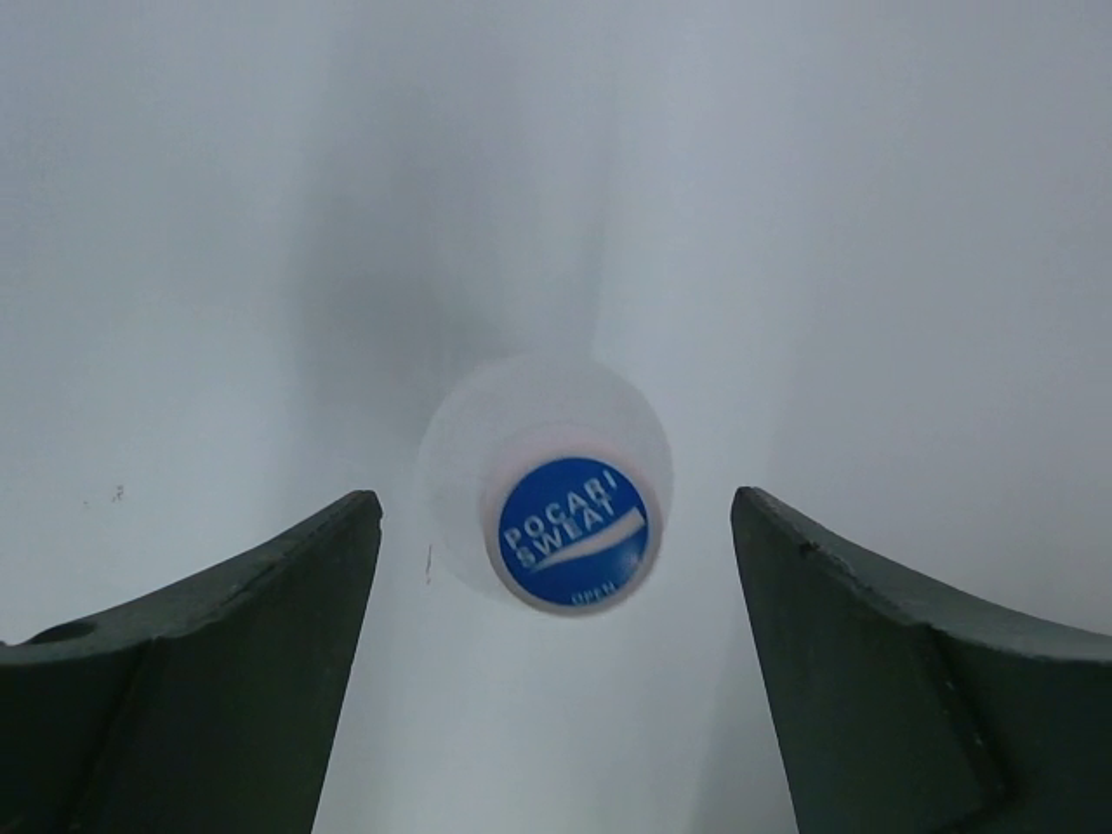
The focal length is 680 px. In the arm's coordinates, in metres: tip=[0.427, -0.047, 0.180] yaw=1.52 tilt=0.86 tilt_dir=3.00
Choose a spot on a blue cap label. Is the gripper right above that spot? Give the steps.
Blue cap label: pixel (574, 522)
Going straight down, the gripper lands at: (553, 503)
Offset right in the image ≈ -0.001 m
Offset up in the image ≈ 0.002 m
Image right, in the arm's axes = (cos(yaw), sin(yaw)) = (cos(1.52), sin(1.52)) = (0.051, 0.999)
Image up, in the arm's axes = (-sin(yaw), cos(yaw)) = (-0.999, 0.051)
Move = offset right × image right + offset up × image up = -0.001 × (0.051, 0.999) + 0.002 × (-0.999, 0.051) = (-0.002, -0.001) m
Goal = tip + move = (0.427, -0.047) + (-0.002, -0.001) = (0.425, -0.048) m
Length of the move = √((-0.002)² + (-0.001)²) = 0.002 m
Lined up (within 0.02 m)? 0.002 < 0.02, so yes
